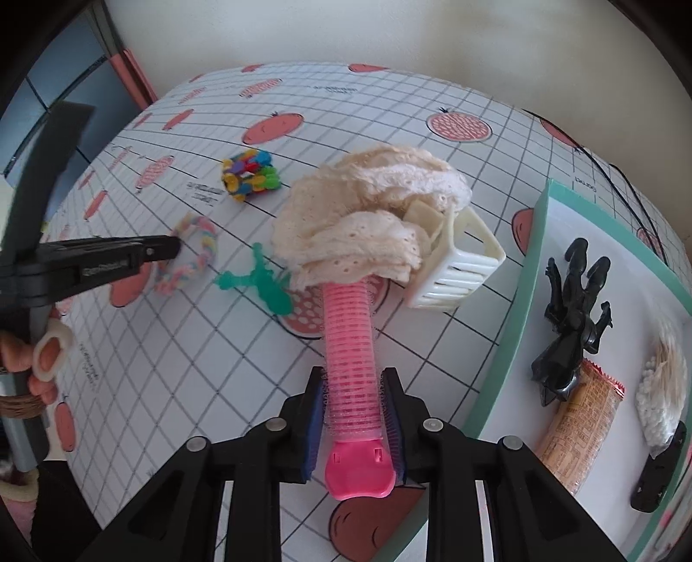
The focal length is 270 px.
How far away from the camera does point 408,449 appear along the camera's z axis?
6.8 centimetres

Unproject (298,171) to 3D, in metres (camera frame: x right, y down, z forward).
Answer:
(-0.040, -0.110, 0.205)

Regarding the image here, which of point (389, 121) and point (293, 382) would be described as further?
point (389, 121)

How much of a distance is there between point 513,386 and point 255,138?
1.039 ft

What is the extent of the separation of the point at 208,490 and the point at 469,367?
5.31 inches

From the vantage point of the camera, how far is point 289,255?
12.1 cm

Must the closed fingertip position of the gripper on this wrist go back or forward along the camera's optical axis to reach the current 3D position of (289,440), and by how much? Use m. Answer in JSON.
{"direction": "back", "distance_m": 0.056}

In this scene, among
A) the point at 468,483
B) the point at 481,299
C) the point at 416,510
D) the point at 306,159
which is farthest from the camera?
the point at 306,159

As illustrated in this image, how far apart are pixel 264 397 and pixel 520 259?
0.614ft

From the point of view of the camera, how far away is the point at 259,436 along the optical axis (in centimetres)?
7.0

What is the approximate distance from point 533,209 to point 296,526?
273mm

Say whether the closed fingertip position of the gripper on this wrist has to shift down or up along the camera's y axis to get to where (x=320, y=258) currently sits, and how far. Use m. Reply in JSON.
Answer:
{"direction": "up", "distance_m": 0.055}

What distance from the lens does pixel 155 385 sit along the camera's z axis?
152mm

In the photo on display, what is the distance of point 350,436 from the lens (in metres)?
0.10

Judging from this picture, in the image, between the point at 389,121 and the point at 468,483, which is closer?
the point at 468,483

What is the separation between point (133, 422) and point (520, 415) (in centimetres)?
26.7

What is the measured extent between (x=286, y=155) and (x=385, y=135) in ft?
0.31

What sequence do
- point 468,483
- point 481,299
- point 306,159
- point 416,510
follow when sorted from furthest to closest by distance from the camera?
point 306,159, point 481,299, point 416,510, point 468,483

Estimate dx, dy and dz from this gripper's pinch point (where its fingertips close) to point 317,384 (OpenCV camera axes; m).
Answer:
(-0.012, -0.003, -0.026)

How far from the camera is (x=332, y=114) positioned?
0.24 meters

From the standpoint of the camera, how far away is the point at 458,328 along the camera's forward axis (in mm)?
143

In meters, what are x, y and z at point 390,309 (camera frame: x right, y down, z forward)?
(0.026, 0.005, 0.153)

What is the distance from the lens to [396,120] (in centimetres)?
21.9

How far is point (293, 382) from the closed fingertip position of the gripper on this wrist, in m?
0.04

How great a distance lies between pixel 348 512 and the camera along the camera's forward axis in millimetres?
111

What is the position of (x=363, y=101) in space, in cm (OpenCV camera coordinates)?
(2.1, -22.7, 24.1)
